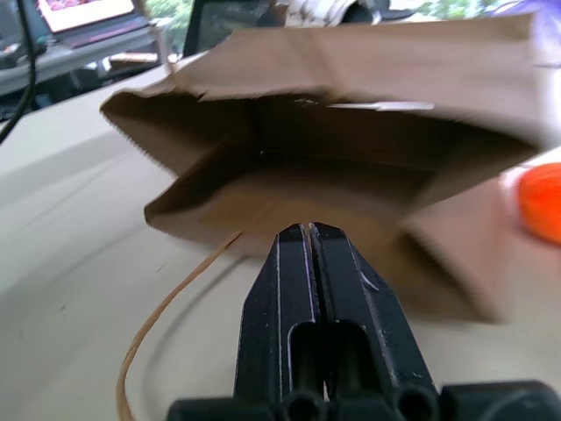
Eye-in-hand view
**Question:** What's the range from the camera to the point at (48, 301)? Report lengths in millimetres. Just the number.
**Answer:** 210

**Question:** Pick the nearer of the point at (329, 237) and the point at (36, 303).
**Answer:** point at (329, 237)

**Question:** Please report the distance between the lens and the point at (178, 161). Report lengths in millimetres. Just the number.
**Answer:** 218

